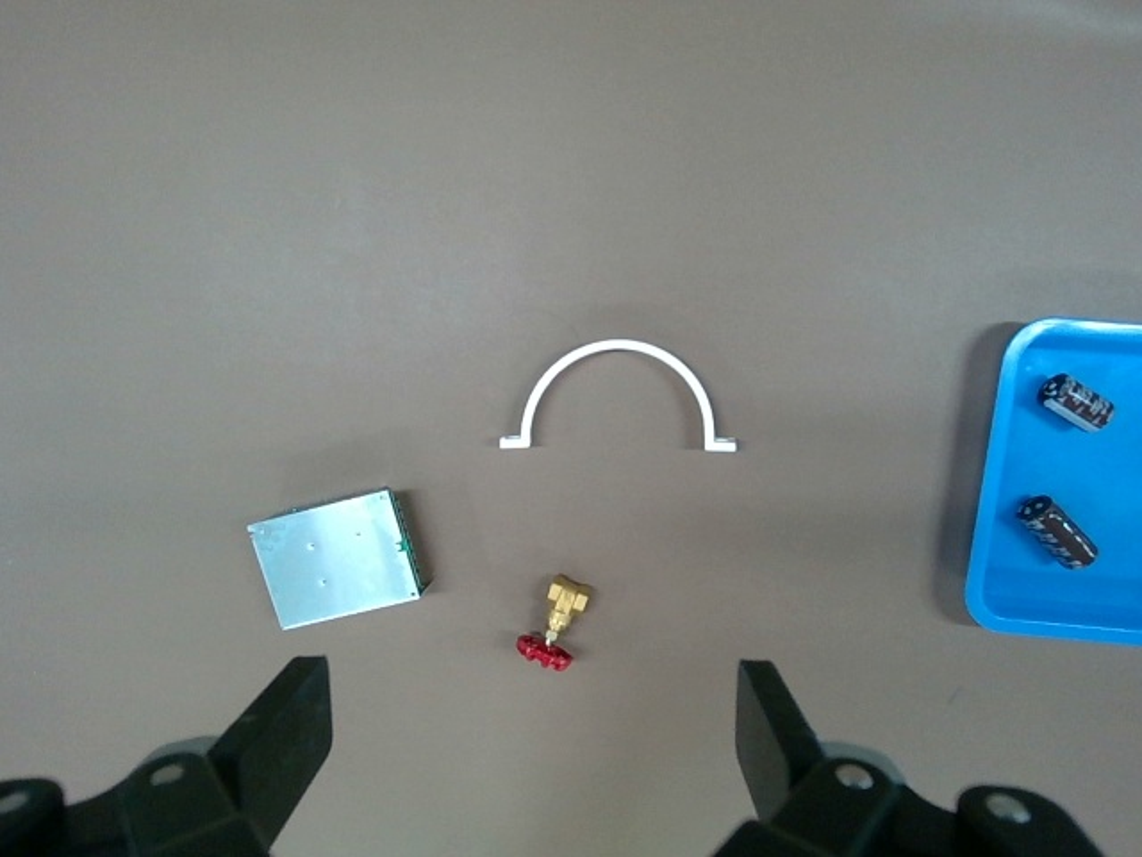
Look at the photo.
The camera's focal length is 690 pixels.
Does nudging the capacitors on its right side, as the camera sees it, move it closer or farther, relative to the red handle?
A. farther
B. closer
B.
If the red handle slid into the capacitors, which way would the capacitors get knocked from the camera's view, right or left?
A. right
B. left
A.
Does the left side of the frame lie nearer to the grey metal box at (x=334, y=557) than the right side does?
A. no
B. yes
B.
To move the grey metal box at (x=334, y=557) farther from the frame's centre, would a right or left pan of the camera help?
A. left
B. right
B.
